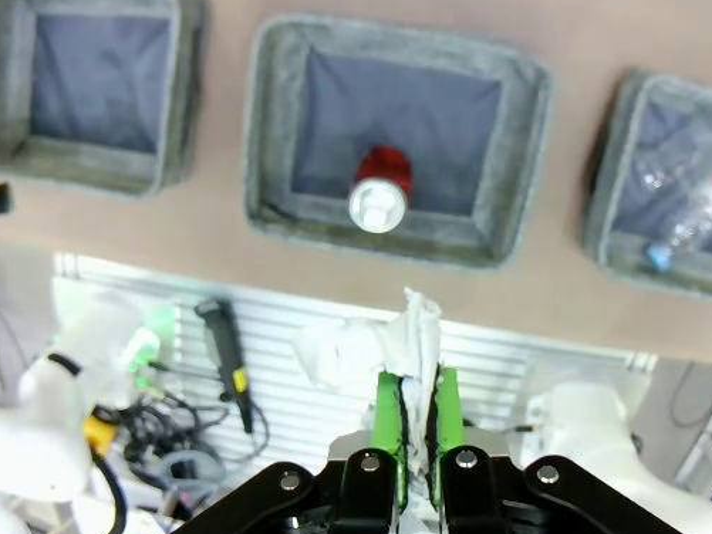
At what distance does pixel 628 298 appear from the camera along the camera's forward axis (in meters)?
0.60

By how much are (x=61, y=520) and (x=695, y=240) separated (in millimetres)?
2927

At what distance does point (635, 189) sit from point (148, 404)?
0.86 meters

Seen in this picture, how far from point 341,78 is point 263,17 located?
0.11 metres

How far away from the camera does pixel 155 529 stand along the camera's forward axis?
2.994ft

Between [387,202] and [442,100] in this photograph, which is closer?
[387,202]

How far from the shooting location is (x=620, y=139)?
1.559 ft

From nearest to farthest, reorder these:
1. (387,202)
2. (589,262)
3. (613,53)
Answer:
(387,202), (613,53), (589,262)

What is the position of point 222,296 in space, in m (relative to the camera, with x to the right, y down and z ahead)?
(-0.211, 0.046, 0.805)

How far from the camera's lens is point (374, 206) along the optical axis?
0.45 meters

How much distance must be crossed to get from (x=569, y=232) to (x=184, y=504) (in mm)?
915

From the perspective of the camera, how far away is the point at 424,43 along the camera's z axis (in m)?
0.50

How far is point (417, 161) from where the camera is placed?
1.822ft

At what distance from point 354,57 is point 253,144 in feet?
0.46

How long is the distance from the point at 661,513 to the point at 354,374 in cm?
61.7

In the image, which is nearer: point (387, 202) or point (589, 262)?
point (387, 202)

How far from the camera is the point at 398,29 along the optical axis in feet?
1.42

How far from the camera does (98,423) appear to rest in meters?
0.91

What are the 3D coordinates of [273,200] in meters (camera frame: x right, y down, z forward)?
(-0.092, -0.073, 0.572)

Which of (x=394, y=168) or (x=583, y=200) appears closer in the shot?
(x=394, y=168)

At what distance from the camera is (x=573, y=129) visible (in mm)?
527

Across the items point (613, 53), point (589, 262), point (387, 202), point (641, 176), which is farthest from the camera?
point (589, 262)

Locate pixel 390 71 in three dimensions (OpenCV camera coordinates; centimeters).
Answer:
(3.5, -20.4, 51.9)
